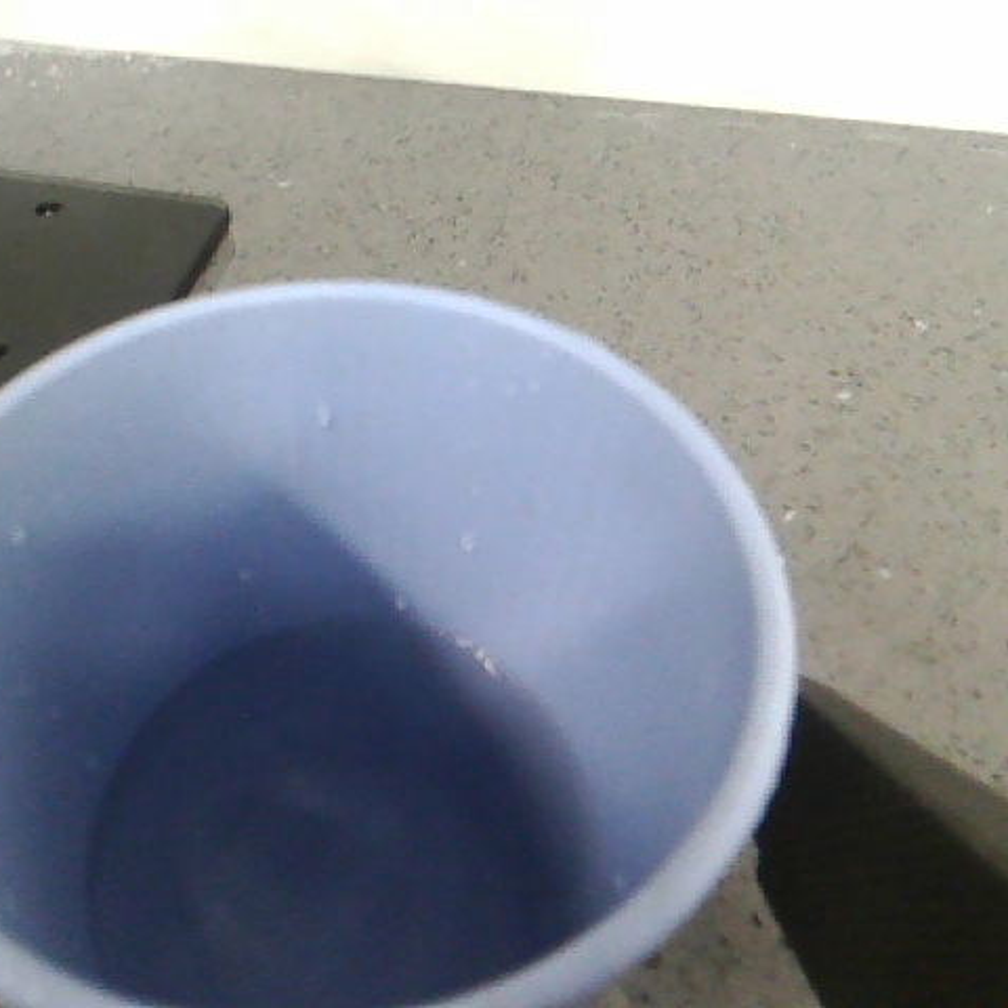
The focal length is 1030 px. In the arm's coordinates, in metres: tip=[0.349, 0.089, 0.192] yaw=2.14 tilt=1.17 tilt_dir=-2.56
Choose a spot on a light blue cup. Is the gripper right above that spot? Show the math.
Light blue cup: at (383, 536)
Spot straight below the gripper: (394, 870)
Error right in the picture ≈ 0.001 m
Error up in the picture ≈ 0.033 m
Picture right, in the arm's axes = (cos(yaw), sin(yaw)) = (cos(2.14), sin(2.14)) = (-0.539, 0.842)
Picture up, in the arm's axes = (-sin(yaw), cos(yaw)) = (-0.842, -0.539)
Move = error right * picture right + error up * picture up = 0.001 * (-0.539, 0.842) + 0.033 * (-0.842, -0.539) = (-0.028, -0.017) m
Target = tip + move = (0.349, 0.089) + (-0.028, -0.017) = (0.321, 0.072) m
Distance to move = sqrt((-0.028)^2 + (-0.017)^2) = 0.033 m
Lined up (within 0.02 m)? 0.033 >= 0.02, so no
